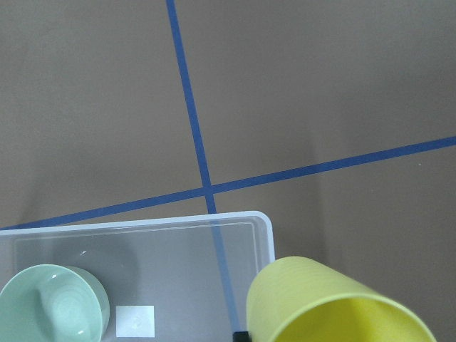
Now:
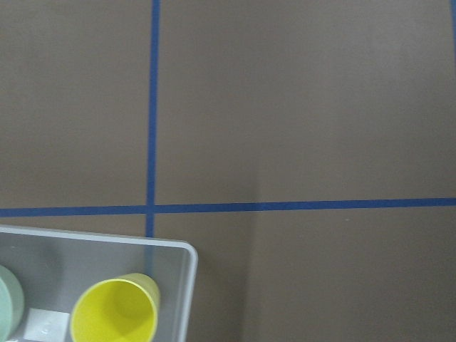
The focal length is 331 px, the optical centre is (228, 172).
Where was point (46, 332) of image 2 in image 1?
[136, 327]
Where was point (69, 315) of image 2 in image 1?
[154, 307]
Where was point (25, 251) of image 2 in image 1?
[98, 251]
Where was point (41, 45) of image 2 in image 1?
[68, 51]
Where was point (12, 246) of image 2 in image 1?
[86, 249]
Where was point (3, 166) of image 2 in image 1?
[61, 175]
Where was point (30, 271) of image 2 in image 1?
[107, 269]
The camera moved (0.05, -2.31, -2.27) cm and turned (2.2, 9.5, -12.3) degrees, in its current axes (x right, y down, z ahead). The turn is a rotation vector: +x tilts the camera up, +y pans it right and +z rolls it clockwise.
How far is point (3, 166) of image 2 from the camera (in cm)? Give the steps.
Match in image 1: (61, 175)
Lens distortion: small
With the camera's turn undone = (61, 175) rotated by (-2.2, -9.5, 12.3) degrees = (-12, 143)
Shift in y = 143 - 166 = -23 px
Pixels from centre = 143 - 172 = -29 px
Depth = (focal length * move down - pixels from centre * move ahead) / shift = (331 * (-2.31) - (-29) * (-2.27)) / (-23) = (-764.61 - 65.83) / (-23) = -830.44 / (-23) = 36.1 cm
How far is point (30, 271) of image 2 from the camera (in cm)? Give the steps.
Match in image 1: (107, 269)
Lens distortion: small
With the camera's turn undone = (107, 269) rotated by (-2.2, -9.5, 12.3) degrees = (17, 255)
Shift in y = 255 - 271 = -16 px
Pixels from centre = 255 - 172 = 83 px
Depth = (focal length * move down - pixels from centre * move ahead) / shift = (331 * (-2.31) - 83 * (-2.27)) / (-16) = (-764.61 - (-188.41)) / (-16) = -576.2 / (-16) = 36.0 cm
